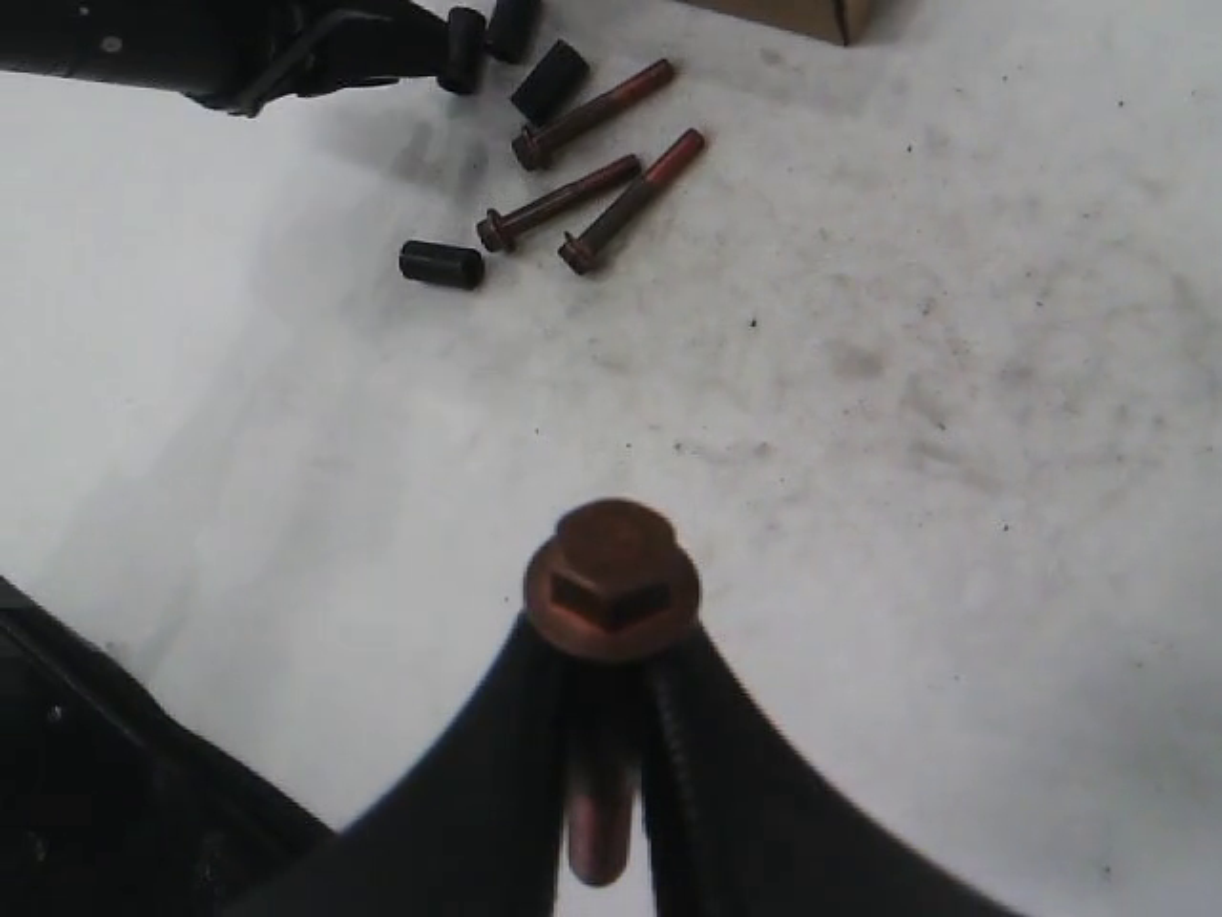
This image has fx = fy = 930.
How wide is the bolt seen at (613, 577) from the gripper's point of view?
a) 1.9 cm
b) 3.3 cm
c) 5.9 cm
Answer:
a
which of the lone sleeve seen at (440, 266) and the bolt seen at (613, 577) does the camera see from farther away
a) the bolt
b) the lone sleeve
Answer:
b
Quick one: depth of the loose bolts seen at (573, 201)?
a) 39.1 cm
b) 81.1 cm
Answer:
a
